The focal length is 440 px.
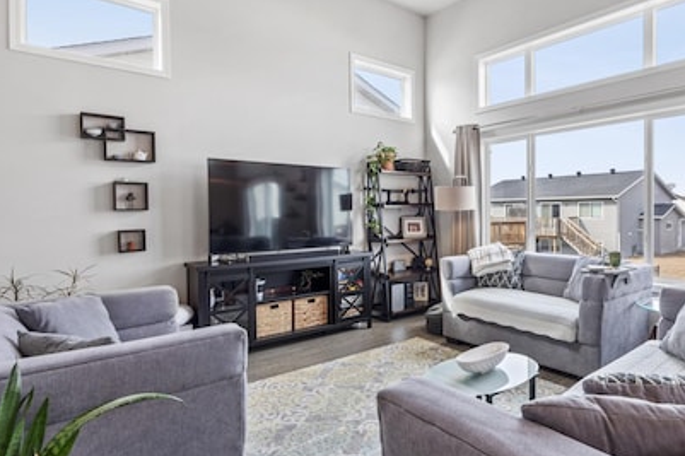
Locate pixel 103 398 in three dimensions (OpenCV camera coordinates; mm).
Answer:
(-736, 542, 1548)

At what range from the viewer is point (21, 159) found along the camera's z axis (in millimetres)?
3617

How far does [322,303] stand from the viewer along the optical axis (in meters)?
4.47

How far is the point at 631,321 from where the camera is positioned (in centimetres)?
295

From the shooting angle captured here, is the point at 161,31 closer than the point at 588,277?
No

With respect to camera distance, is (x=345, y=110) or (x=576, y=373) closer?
(x=576, y=373)

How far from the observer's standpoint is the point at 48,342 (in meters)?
1.85

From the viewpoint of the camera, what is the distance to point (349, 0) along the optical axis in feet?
16.6

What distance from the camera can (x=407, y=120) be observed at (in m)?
5.55

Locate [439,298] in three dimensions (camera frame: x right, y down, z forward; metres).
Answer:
(1.25, 0.87, 5.32)

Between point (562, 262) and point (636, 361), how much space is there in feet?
5.95

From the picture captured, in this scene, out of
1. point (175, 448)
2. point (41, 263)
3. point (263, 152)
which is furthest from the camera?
point (263, 152)

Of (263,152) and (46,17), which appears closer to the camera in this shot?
(46,17)

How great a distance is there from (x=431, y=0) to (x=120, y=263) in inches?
174

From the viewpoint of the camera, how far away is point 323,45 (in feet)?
16.1

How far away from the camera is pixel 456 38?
5.22m

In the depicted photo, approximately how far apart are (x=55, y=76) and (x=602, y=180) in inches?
184

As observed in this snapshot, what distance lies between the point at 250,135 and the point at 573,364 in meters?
3.54

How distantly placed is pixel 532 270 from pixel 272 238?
251cm

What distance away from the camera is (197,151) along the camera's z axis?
426cm

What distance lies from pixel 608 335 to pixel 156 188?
380cm

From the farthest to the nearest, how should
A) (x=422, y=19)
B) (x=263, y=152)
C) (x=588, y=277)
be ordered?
(x=422, y=19)
(x=263, y=152)
(x=588, y=277)

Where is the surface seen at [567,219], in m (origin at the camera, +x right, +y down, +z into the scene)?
(2.35, -0.09, 4.21)
